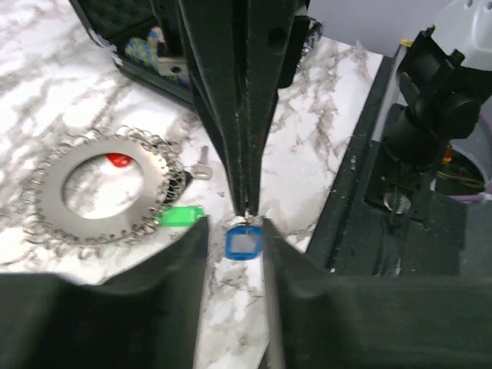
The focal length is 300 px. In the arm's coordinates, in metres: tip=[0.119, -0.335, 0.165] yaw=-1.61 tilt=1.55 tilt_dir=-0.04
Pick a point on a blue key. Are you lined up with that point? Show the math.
Blue key: pixel (243, 238)
Spot straight below the gripper: (234, 236)
Gap right in the image ≈ 0.005 m
Gap up in the image ≈ -0.002 m
Image right, in the arm's axes = (cos(yaw), sin(yaw)) = (cos(-1.61), sin(-1.61)) = (-0.039, -0.999)
Image up, in the arm's axes = (-sin(yaw), cos(yaw)) = (0.999, -0.039)
Move = gap right × image right + gap up × image up = 0.005 × (-0.039, -0.999) + (-0.002) × (0.999, -0.039) = (-0.002, -0.005) m
New position = tip + move = (0.119, -0.335) + (-0.002, -0.005) = (0.117, -0.340) m
Length of the move = √((-0.002)² + (-0.005)²) = 0.005 m
Lined up (within 0.02 m)? 0.005 < 0.02, so yes
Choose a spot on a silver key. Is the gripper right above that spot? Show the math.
Silver key: pixel (201, 171)
Spot straight below the gripper: (234, 236)
Gap right in the image ≈ -0.037 m
Gap up in the image ≈ 0.160 m
Image right, in the arm's axes = (cos(yaw), sin(yaw)) = (cos(-1.61), sin(-1.61)) = (-0.039, -0.999)
Image up, in the arm's axes = (-sin(yaw), cos(yaw)) = (0.999, -0.039)
Move = gap right × image right + gap up × image up = -0.037 × (-0.039, -0.999) + 0.160 × (0.999, -0.039) = (0.161, 0.031) m
New position = tip + move = (0.119, -0.335) + (0.161, 0.031) = (0.280, -0.304) m
Length of the move = √(0.161² + 0.031²) = 0.164 m
Lined up (within 0.02 m)? 0.164 ≥ 0.02, so no
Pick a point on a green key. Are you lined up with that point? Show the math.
Green key: pixel (180, 215)
Spot straight below the gripper: (234, 236)
Gap right in the image ≈ -0.053 m
Gap up in the image ≈ 0.095 m
Image right, in the arm's axes = (cos(yaw), sin(yaw)) = (cos(-1.61), sin(-1.61)) = (-0.039, -0.999)
Image up, in the arm's axes = (-sin(yaw), cos(yaw)) = (0.999, -0.039)
Move = gap right × image right + gap up × image up = -0.053 × (-0.039, -0.999) + 0.095 × (0.999, -0.039) = (0.097, 0.049) m
New position = tip + move = (0.119, -0.335) + (0.097, 0.049) = (0.216, -0.286) m
Length of the move = √(0.097² + 0.049²) = 0.109 m
Lined up (within 0.02 m)? 0.109 ≥ 0.02, so no
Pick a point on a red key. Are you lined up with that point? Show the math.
Red key: pixel (120, 161)
Spot straight below the gripper: (234, 236)
Gap right in the image ≈ -0.133 m
Gap up in the image ≈ 0.167 m
Image right, in the arm's axes = (cos(yaw), sin(yaw)) = (cos(-1.61), sin(-1.61)) = (-0.039, -0.999)
Image up, in the arm's axes = (-sin(yaw), cos(yaw)) = (0.999, -0.039)
Move = gap right × image right + gap up × image up = -0.133 × (-0.039, -0.999) + 0.167 × (0.999, -0.039) = (0.172, 0.126) m
New position = tip + move = (0.119, -0.335) + (0.172, 0.126) = (0.291, -0.209) m
Length of the move = √(0.172² + 0.126²) = 0.213 m
Lined up (within 0.02 m)? 0.213 ≥ 0.02, so no
